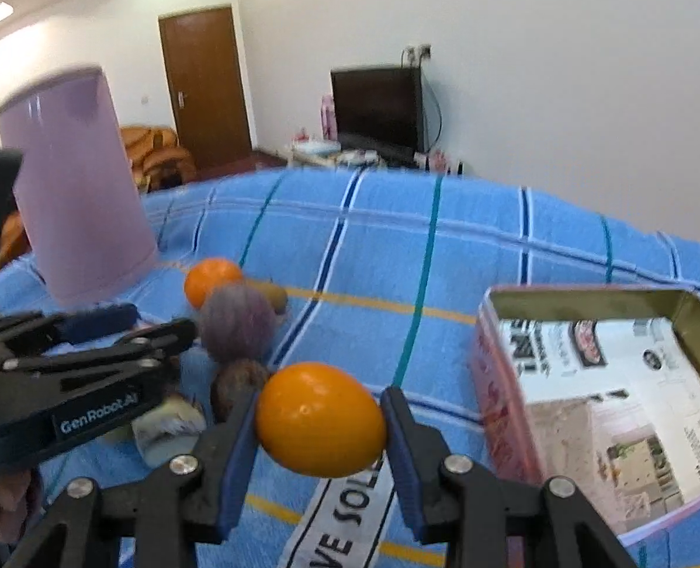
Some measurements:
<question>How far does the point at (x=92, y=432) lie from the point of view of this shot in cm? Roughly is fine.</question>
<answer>9</answer>
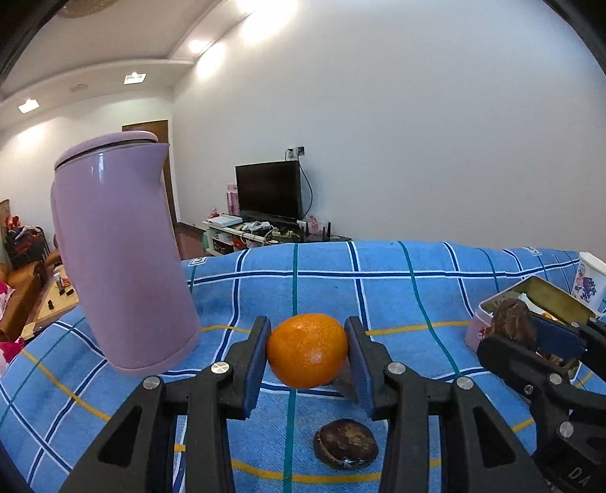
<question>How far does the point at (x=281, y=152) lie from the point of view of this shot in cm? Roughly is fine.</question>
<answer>186</answer>
